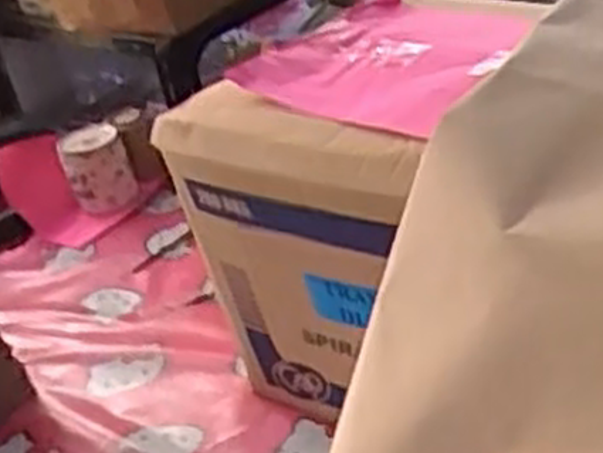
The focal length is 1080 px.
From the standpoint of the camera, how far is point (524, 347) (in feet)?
2.093

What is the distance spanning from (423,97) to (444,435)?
12.79 inches

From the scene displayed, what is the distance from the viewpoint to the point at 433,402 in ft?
2.126

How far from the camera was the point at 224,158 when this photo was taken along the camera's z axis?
3.020ft

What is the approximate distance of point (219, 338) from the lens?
1.207m

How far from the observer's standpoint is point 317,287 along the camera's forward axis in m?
0.921

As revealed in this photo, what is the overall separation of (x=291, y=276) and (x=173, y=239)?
1.590 feet

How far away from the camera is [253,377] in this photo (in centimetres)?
110.0

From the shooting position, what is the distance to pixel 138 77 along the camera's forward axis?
2076 millimetres

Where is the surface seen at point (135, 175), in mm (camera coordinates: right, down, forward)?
(-213, -69, 1553)

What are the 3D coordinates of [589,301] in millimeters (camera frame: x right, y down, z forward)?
(172, 45, 630)

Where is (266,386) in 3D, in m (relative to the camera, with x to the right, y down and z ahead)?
(-0.030, 0.157, 1.090)

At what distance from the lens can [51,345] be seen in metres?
1.290

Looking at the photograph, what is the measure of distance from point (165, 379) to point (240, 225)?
292mm

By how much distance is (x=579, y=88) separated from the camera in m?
0.797
